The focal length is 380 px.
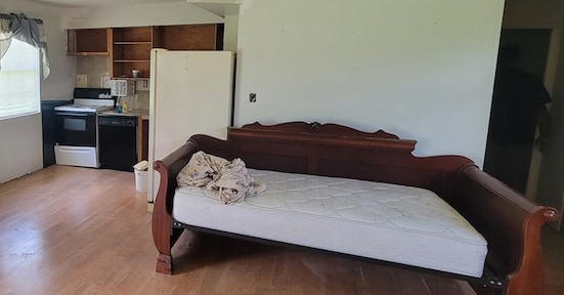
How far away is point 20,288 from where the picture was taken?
2272 millimetres

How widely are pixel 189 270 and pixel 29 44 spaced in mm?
3748

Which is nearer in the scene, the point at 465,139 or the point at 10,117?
the point at 465,139

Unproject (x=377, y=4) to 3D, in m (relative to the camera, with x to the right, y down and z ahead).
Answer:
(0.74, -1.12, 3.04)

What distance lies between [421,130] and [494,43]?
828 mm

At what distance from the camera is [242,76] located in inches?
133

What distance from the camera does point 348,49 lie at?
3136 mm

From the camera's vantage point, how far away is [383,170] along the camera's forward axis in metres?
3.04

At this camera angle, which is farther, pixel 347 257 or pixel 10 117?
pixel 10 117

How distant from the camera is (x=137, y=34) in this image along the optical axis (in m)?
5.15

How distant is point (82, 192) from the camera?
4150mm

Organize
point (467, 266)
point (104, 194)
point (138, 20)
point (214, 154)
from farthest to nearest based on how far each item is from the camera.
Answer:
point (138, 20), point (104, 194), point (214, 154), point (467, 266)

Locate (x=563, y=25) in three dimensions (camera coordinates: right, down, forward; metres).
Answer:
(2.76, -1.20, 3.82)

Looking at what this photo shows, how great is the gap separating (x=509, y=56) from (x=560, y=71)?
48cm

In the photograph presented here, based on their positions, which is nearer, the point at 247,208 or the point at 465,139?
the point at 247,208

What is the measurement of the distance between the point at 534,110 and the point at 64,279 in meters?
4.47

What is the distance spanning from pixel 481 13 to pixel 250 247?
2495 millimetres

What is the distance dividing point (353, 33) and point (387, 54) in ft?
1.05

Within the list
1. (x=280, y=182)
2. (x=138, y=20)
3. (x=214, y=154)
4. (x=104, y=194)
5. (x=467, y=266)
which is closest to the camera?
(x=467, y=266)

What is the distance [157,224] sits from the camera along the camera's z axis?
253cm

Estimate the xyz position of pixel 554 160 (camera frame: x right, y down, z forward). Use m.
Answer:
(2.70, 0.13, 3.84)

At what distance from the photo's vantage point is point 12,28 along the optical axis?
429 cm

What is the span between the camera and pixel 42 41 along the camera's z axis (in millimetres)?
4771
